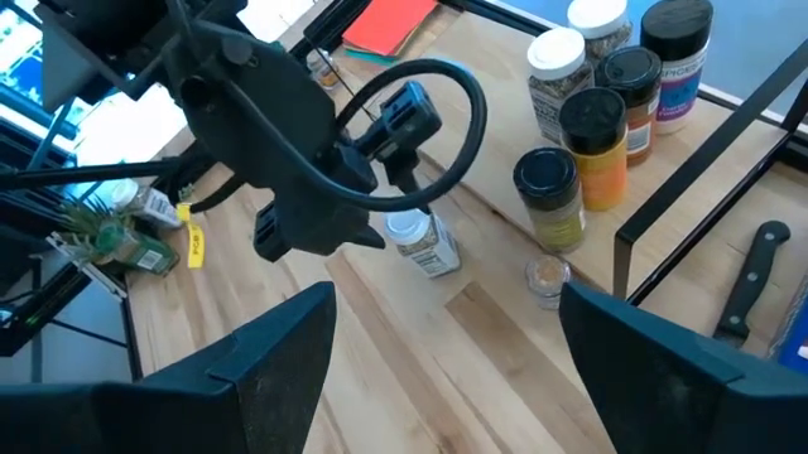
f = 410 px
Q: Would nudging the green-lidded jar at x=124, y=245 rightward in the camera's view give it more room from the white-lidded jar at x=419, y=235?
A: no
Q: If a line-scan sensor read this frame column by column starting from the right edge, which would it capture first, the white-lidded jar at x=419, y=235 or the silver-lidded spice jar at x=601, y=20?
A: the silver-lidded spice jar
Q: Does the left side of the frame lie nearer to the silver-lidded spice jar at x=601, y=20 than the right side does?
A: no
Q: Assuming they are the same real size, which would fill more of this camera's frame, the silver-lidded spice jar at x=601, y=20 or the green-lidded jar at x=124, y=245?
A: the silver-lidded spice jar
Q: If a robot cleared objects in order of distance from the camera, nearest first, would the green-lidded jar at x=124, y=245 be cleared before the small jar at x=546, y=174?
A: no
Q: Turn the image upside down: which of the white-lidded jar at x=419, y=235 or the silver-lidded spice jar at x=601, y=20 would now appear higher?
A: the white-lidded jar
